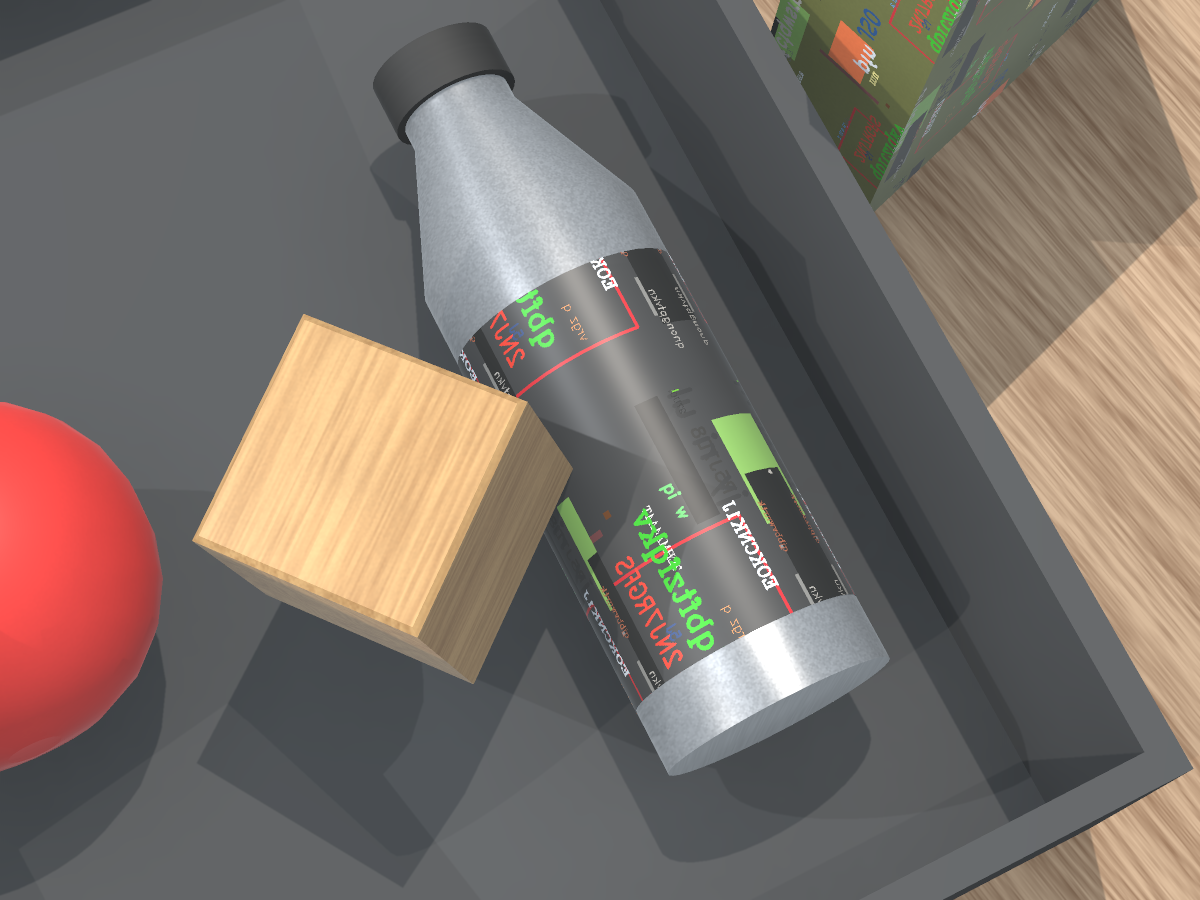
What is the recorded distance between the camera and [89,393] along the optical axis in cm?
55.0

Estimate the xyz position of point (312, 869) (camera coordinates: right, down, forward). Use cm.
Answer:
(-6.3, 9.1, 52.1)

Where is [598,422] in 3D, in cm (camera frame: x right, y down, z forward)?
(0.0, -0.6, 50.3)

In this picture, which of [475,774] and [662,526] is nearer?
[662,526]

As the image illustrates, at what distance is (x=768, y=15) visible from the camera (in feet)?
1.958

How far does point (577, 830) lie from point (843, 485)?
0.102m

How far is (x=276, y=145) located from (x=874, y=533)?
0.555 feet

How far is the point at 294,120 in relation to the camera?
1.886ft

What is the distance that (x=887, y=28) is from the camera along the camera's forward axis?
504 mm

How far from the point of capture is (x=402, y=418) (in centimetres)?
46.3

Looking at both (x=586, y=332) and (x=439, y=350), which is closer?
(x=586, y=332)

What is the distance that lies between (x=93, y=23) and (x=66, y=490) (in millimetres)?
155

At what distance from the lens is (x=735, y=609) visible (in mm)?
491

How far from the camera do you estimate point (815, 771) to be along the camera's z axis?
53.6cm

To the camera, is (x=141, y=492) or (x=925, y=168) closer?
(x=141, y=492)

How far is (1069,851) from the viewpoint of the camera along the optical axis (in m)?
0.538

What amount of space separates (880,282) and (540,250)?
0.240ft
